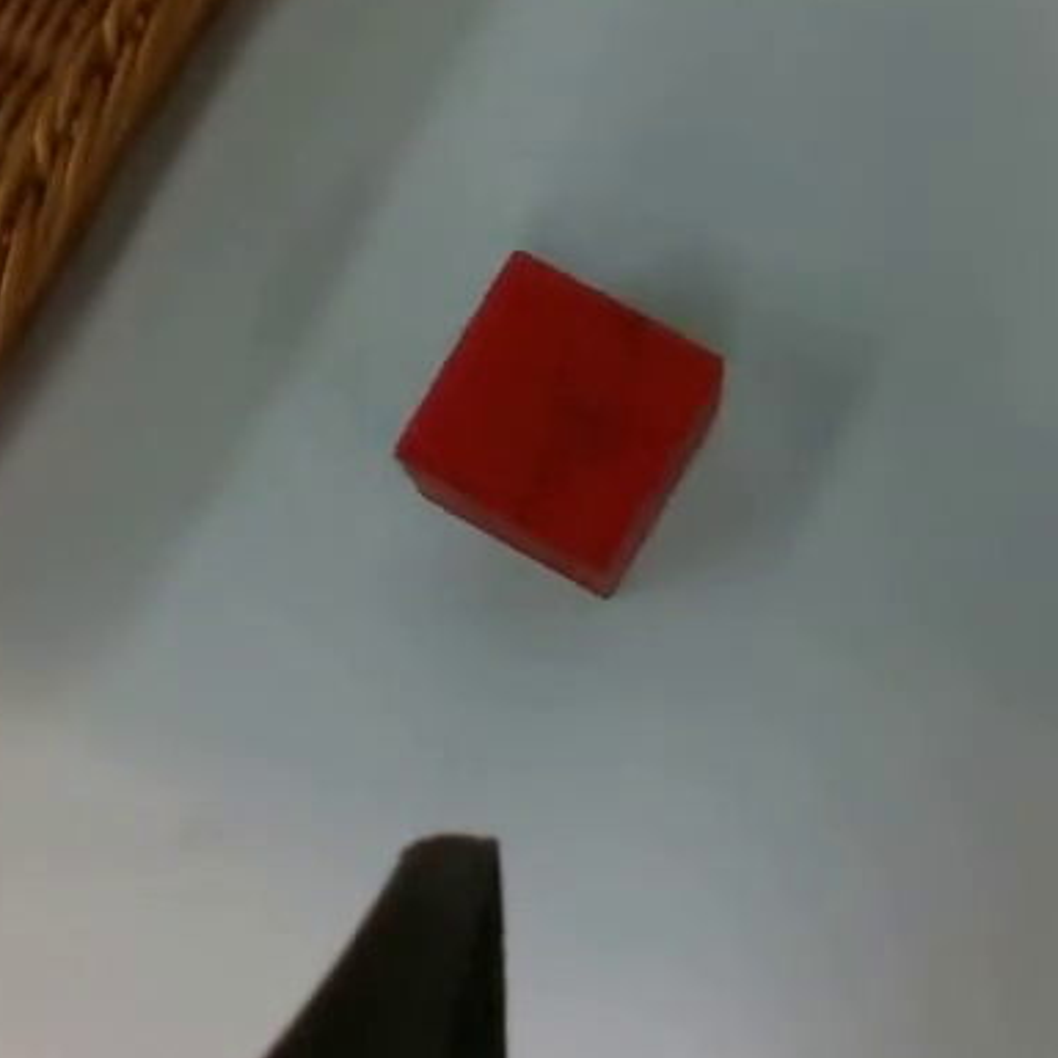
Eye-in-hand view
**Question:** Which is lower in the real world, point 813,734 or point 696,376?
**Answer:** Point 813,734

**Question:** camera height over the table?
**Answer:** 36.8 centimetres

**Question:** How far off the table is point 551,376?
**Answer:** 4.8 centimetres

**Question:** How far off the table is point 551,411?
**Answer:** 4.8 centimetres

